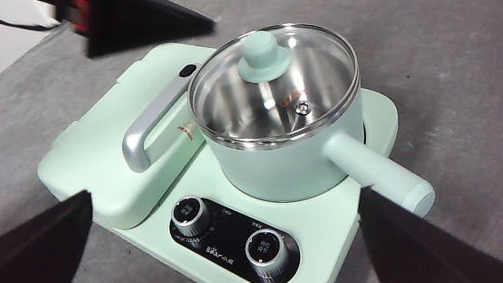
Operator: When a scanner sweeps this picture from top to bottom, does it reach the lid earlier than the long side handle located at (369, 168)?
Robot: yes
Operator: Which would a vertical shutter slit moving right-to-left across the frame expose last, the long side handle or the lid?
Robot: the lid
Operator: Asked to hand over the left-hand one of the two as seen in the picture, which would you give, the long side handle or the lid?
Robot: the lid
